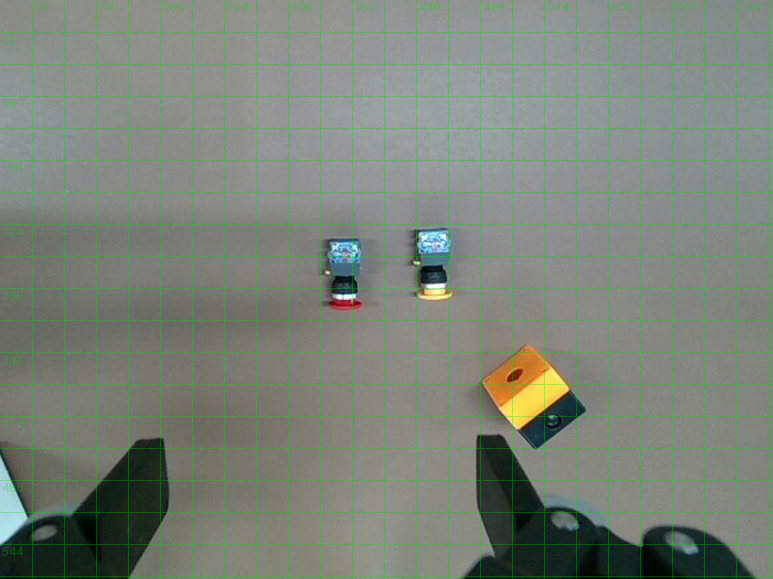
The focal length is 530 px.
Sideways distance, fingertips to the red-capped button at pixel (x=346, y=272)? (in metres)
0.004 meters to the right
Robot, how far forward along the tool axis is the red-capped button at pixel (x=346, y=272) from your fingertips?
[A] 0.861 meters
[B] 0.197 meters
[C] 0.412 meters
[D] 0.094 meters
C
